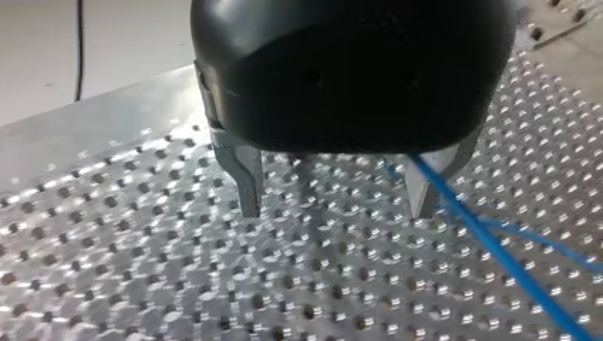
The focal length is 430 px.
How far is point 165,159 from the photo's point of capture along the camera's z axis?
28.3cm

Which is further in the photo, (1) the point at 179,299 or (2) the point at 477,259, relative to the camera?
(2) the point at 477,259

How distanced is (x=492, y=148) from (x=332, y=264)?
0.535ft

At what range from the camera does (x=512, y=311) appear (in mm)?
249

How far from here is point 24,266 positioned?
229mm

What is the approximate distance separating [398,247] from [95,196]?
0.185 meters

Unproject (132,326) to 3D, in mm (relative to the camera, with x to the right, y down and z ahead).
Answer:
(-87, 72, 218)

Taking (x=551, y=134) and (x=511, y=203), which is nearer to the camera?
(x=511, y=203)

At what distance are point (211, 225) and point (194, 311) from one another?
0.053m

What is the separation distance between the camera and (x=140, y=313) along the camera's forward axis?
0.729ft

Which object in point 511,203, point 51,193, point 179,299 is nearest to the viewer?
point 179,299

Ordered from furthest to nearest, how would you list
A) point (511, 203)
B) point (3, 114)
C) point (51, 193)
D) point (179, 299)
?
1. point (3, 114)
2. point (511, 203)
3. point (51, 193)
4. point (179, 299)

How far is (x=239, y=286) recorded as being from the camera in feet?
0.779

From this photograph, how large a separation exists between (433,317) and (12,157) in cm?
27.1

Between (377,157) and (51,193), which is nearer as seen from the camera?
(51,193)

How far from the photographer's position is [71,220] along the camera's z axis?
0.815 feet

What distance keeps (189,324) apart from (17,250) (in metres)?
0.103

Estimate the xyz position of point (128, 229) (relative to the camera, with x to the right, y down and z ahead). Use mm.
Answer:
(-102, 26, 250)

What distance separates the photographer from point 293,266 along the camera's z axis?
24.9 cm

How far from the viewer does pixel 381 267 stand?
255 millimetres

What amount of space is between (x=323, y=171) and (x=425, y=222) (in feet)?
0.245

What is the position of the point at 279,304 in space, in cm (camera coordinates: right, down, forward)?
(-1.5, 6.5, 23.4)

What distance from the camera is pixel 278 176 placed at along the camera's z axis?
28.5 centimetres
